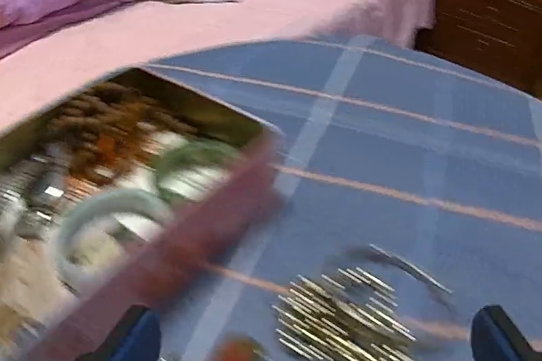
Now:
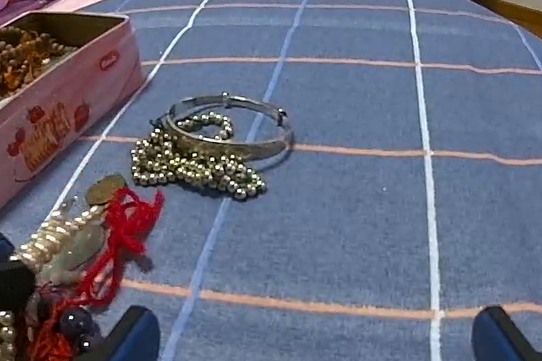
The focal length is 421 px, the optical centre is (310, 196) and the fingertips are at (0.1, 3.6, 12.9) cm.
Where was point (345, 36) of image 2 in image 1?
[484, 177]
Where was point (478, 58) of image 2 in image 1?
out of view
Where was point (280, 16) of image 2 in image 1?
[415, 131]
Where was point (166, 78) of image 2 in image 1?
[303, 199]
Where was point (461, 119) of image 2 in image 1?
out of view
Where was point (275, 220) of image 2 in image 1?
out of view
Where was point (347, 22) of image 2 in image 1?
[484, 155]
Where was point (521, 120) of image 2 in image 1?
out of view
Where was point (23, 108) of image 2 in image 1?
[156, 243]
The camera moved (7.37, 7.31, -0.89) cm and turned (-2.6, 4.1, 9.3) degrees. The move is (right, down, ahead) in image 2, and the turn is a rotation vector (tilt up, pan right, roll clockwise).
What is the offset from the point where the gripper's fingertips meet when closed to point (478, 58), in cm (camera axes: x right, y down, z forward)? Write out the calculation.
Same point in image 1: out of view, so can't triangulate
Depth ≈ 26.8 cm
Right of the camera ≈ 11.8 cm
Down from the camera ≈ -9.7 cm
From the fingertips = (right, down, depth) − fingertips = (11.8, -9.7, 26.8) − (0.1, 3.6, 12.9) = (11.7, -13.3, 13.9) cm
Would the fingertips close on that exact spot? no
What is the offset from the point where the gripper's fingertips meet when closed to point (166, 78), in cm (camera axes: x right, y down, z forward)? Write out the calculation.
Same point in image 1: (303, 199)
Lens distortion: too large to triangulate
Depth ≈ 26.8 cm
Right of the camera ≈ -9.8 cm
Down from the camera ≈ -8.0 cm
From the fingertips = (right, down, depth) − fingertips = (-9.8, -8.0, 26.8) − (0.1, 3.6, 12.9) = (-9.9, -11.6, 13.9) cm
Would the fingertips close on that exact spot? no
